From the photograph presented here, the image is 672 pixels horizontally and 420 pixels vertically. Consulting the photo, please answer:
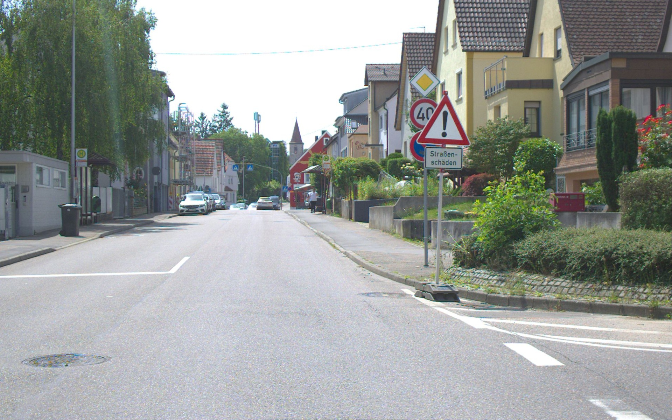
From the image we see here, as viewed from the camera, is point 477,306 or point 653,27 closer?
point 477,306

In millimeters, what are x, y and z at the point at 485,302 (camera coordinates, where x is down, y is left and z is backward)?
(1369, -2162, -17077)

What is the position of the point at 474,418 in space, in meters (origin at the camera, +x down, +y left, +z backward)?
(1.39, -0.93, -7.91)

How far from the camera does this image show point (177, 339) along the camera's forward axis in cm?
1189

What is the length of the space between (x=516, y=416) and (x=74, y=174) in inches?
1618

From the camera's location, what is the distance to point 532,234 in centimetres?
1831

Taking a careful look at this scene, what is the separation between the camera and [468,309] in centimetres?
1563

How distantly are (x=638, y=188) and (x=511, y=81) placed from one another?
2736cm

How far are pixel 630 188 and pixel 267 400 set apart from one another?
15.3 meters

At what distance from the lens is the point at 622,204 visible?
2331 centimetres

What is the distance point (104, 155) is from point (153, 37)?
1008cm

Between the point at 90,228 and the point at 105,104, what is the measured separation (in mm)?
8057

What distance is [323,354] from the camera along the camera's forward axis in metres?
11.0

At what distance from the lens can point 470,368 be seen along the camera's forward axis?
1015cm

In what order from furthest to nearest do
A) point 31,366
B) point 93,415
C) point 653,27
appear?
point 653,27 > point 31,366 > point 93,415

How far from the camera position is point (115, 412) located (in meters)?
8.04

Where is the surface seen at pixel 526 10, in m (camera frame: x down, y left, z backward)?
(-9.55, -9.49, -58.99)

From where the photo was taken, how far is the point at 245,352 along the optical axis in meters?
11.1

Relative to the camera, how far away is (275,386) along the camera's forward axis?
916 centimetres

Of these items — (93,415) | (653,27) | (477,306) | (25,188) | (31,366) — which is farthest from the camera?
(653,27)

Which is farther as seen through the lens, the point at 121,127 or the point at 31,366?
the point at 121,127

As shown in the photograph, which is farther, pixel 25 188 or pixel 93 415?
pixel 25 188

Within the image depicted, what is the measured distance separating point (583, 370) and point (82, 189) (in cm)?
4029
